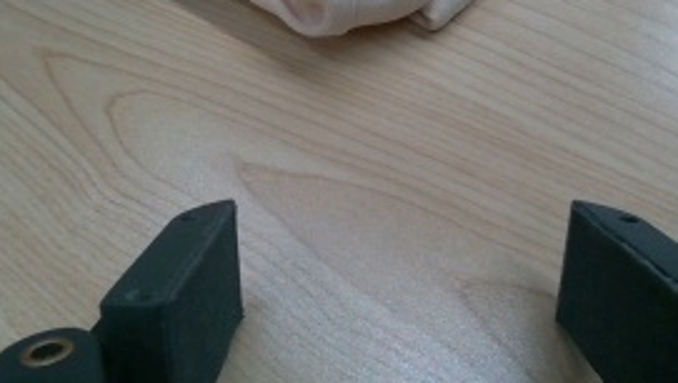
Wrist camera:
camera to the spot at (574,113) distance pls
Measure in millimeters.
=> 136 millimeters.
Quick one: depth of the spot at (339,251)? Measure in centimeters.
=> Maybe 11.4 centimeters.
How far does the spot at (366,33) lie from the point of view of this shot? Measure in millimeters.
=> The camera is 155 millimeters from the spot at (366,33).
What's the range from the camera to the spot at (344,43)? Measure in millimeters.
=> I'd estimate 153 millimeters.
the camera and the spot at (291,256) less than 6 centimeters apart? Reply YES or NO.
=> NO.
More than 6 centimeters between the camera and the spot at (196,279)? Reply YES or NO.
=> YES.
